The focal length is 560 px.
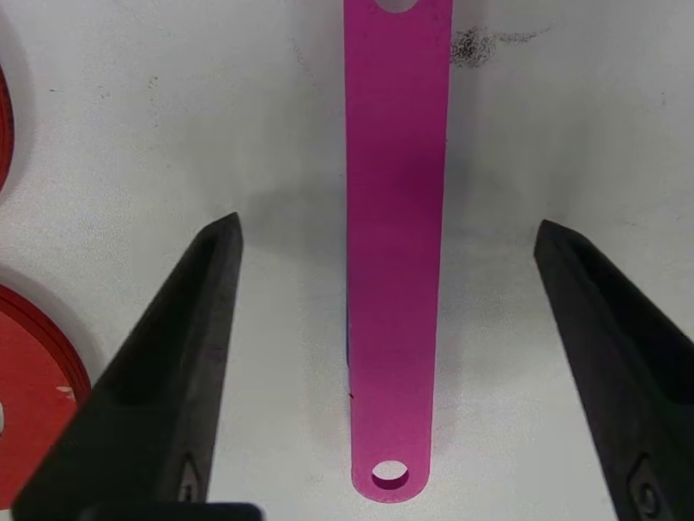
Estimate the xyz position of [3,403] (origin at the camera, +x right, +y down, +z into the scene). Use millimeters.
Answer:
(-87, 36, 139)

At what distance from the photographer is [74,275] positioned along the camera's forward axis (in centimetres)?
13.4

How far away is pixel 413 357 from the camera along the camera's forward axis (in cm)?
12.7

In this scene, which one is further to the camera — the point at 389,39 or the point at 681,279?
the point at 681,279

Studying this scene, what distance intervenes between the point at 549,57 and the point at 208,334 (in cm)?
8.7

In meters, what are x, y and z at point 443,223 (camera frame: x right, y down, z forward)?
(0.022, -0.008, 0.127)

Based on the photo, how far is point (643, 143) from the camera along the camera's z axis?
0.120 meters

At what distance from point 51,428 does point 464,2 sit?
0.463 ft

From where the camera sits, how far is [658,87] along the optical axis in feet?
0.380

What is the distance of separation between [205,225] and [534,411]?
0.098 metres

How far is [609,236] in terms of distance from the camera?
129 mm

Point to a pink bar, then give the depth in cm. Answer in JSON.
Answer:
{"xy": [395, 233], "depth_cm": 11.6}

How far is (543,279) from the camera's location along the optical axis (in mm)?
117

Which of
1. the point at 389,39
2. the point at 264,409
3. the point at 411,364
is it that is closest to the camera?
the point at 389,39

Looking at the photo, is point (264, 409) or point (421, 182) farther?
point (264, 409)

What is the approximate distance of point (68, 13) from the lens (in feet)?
0.367

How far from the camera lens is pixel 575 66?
0.375 ft

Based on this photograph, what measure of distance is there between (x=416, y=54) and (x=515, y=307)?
0.216ft
